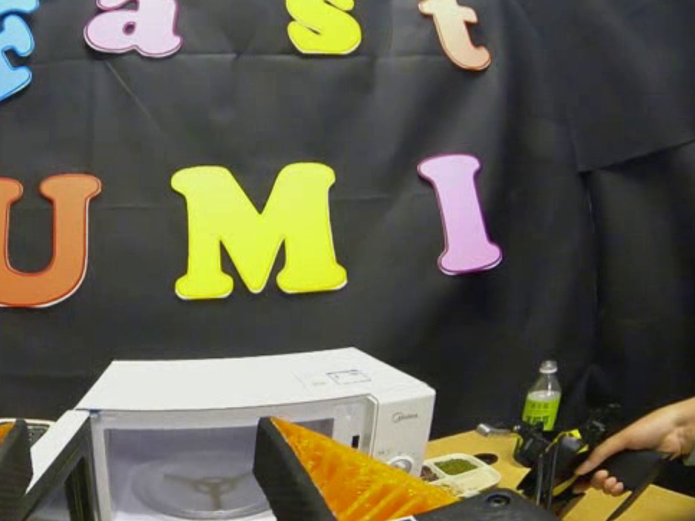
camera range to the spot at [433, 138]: 98.8 centimeters.
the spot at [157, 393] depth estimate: 46.8 centimeters.
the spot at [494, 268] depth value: 100.4 centimeters.
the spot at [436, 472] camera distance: 66.4 centimeters.
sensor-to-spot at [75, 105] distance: 73.8 centimeters.
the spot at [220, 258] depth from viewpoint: 83.1 centimeters.
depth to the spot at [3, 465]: 8.9 centimeters.
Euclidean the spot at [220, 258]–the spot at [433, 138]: 54.9 centimeters.
